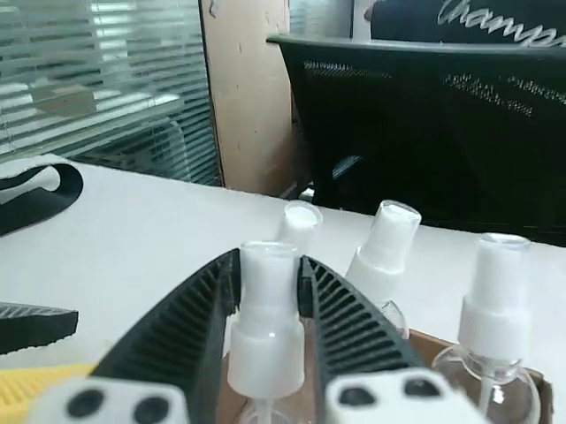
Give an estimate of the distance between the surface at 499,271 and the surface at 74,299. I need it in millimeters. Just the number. 359
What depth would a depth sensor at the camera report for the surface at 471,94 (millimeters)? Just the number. 421
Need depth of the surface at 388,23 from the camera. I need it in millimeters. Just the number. 751
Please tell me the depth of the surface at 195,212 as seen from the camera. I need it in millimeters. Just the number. 518
